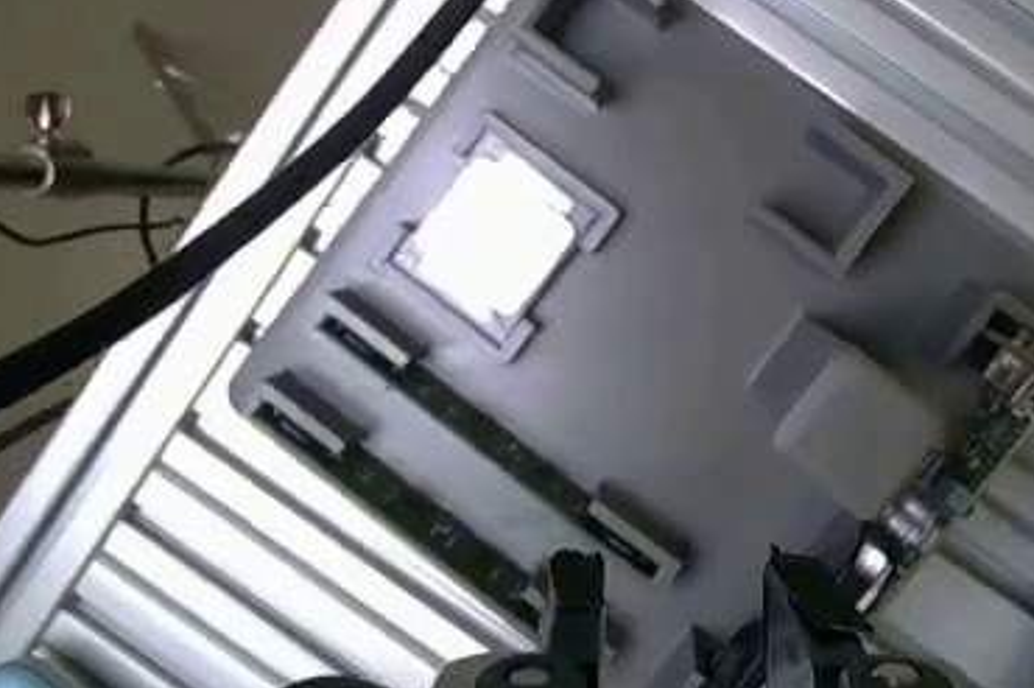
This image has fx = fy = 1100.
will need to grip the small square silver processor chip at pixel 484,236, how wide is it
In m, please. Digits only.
0.043
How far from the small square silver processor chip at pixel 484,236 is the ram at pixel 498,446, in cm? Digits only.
6.9
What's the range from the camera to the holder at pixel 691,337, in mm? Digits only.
372
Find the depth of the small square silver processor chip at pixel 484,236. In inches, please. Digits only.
14.3
